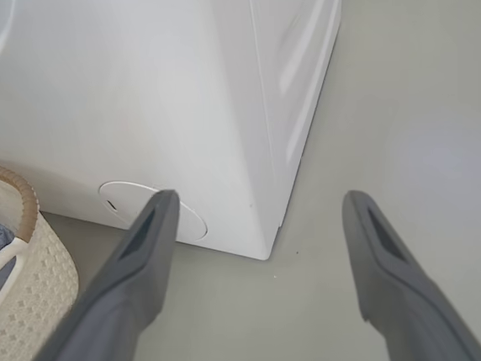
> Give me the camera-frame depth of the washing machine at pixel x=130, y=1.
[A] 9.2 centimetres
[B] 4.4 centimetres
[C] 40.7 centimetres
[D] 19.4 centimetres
D
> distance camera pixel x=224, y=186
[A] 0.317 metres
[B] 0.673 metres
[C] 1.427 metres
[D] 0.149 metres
A
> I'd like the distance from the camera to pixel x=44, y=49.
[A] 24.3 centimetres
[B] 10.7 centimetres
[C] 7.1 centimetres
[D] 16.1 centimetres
A
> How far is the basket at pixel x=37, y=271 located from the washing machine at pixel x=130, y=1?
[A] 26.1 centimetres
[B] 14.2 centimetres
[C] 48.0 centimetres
A
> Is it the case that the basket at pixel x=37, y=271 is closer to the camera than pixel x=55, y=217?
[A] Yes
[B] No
A
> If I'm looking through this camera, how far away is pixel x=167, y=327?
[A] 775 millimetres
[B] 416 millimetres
B
